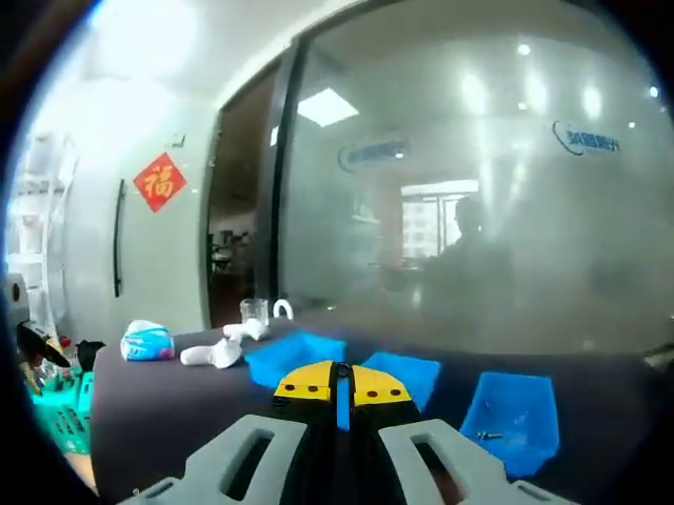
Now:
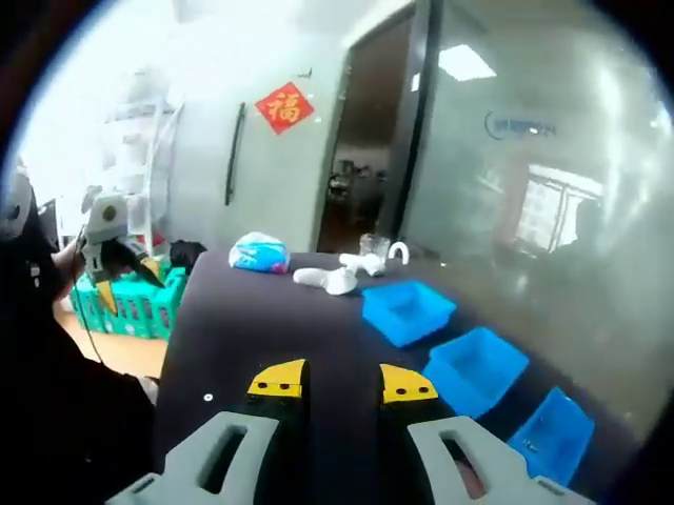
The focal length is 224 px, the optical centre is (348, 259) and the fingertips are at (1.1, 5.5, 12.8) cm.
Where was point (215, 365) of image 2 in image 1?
[135, 461]
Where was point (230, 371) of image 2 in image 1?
[148, 465]
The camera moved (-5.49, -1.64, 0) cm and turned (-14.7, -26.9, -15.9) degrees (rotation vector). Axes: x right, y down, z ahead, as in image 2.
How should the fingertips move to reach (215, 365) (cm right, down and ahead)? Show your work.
Match in image 1: (135, 461)
Lens distortion: too large to triangulate
Estimated depth ≈ 23.0 cm
Right of the camera ≈ -17.4 cm
Down from the camera ≈ 13.9 cm
From the fingertips = (right, down, depth) - fingertips = (-17.4, 13.9, 23.0) - (1.1, 5.5, 12.8) = (-18.5, 8.4, 10.2) cm
If I closed now, would that point be between the fingertips? no
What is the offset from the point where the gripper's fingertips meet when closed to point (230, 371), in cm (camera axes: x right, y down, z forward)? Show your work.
Match in image 1: (148, 465)
Lens distortion: too large to triangulate
Estimated depth ≈ 23.0 cm
Right of the camera ≈ -15.1 cm
Down from the camera ≈ 14.4 cm
From the fingertips = (right, down, depth) - fingertips = (-15.1, 14.4, 23.0) - (1.1, 5.5, 12.8) = (-16.2, 8.9, 10.2) cm
If I closed now, would that point be between the fingertips? no
